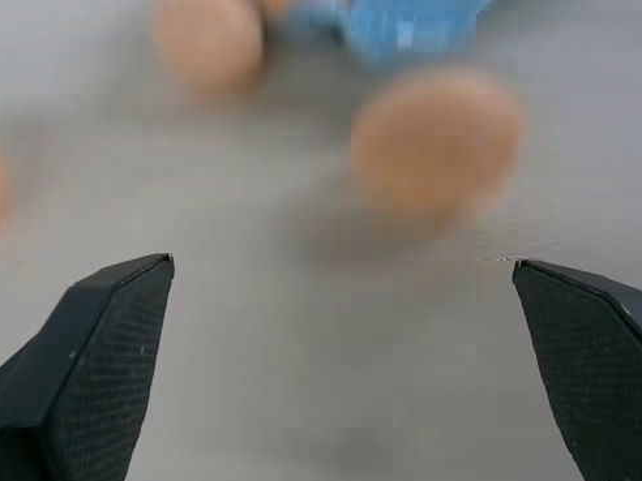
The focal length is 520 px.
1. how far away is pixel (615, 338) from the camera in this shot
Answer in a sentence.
The estimated depth of pixel (615, 338) from the camera is 7.2 cm.
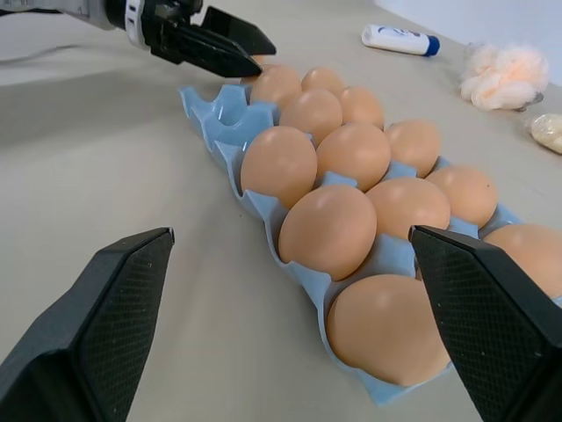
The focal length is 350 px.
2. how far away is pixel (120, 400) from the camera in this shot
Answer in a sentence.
The estimated depth of pixel (120, 400) from the camera is 6.7 cm.
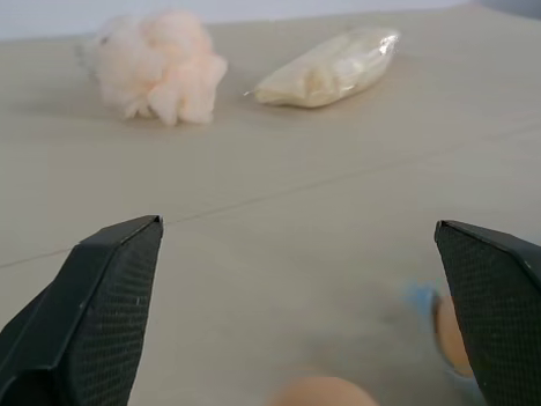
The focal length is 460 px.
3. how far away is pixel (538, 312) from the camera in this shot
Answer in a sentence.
The estimated depth of pixel (538, 312) from the camera is 6.7 cm.
